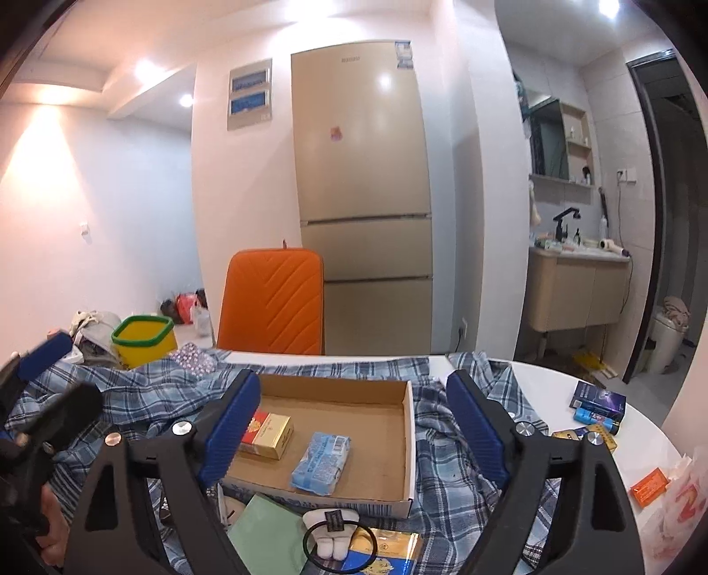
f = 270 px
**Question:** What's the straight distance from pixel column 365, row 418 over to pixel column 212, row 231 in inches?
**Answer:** 67

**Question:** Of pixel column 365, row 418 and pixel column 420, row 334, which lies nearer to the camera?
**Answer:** pixel column 365, row 418

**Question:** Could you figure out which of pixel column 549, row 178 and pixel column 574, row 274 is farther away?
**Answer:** pixel column 549, row 178

